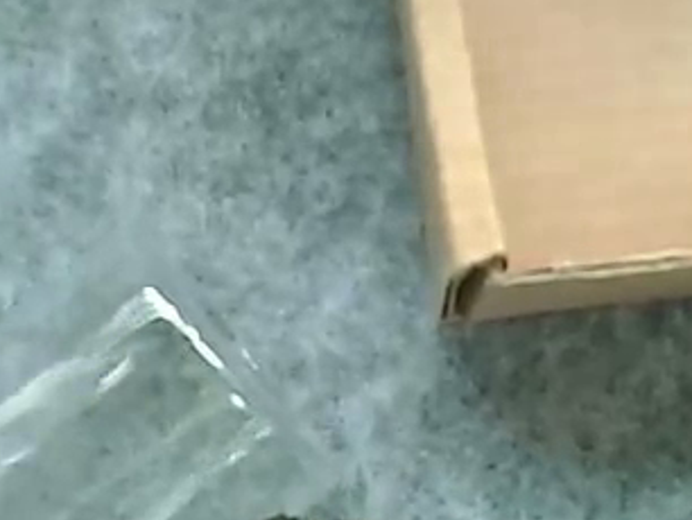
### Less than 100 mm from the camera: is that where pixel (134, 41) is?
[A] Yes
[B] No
B

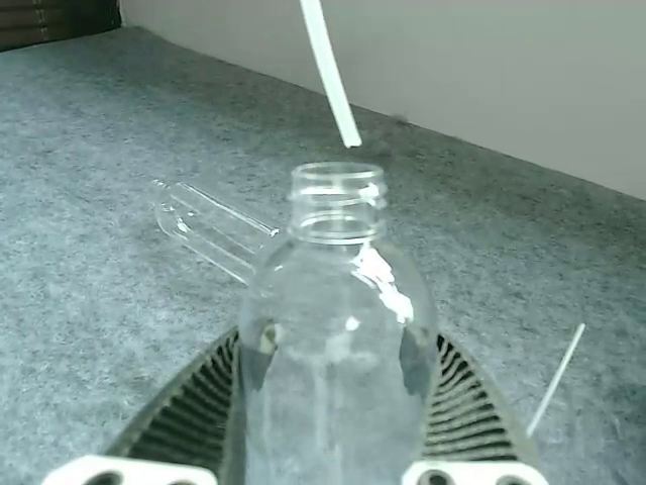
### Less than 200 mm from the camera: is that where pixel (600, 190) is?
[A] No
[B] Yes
A

